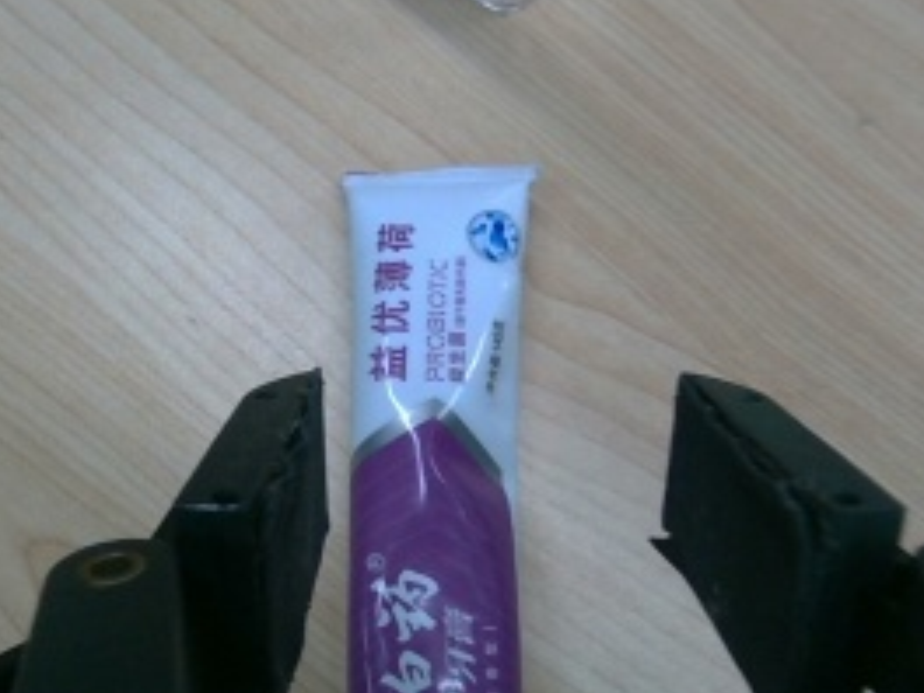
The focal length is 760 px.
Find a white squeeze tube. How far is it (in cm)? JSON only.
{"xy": [442, 215], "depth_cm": 17.0}
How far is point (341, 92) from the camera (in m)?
0.196
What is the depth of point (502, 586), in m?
0.150
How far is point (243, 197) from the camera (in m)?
0.186
